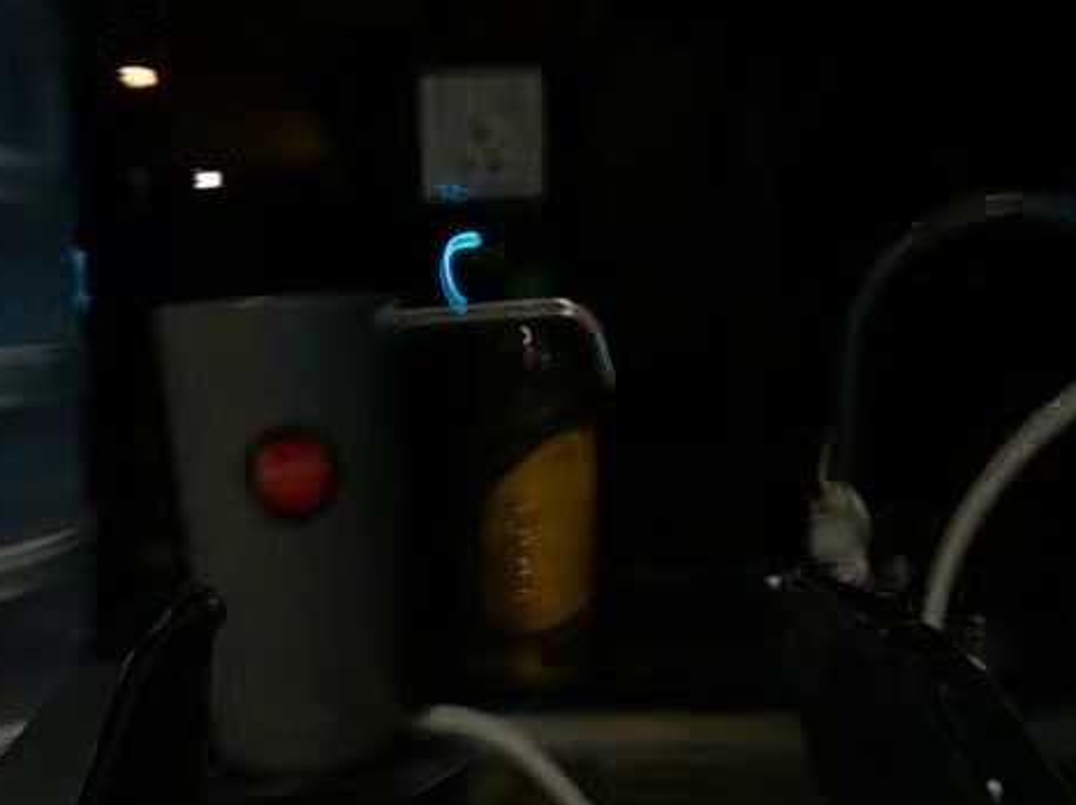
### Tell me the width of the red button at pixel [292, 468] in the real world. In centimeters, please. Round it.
4 centimeters

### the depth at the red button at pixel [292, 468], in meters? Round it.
0.45 meters

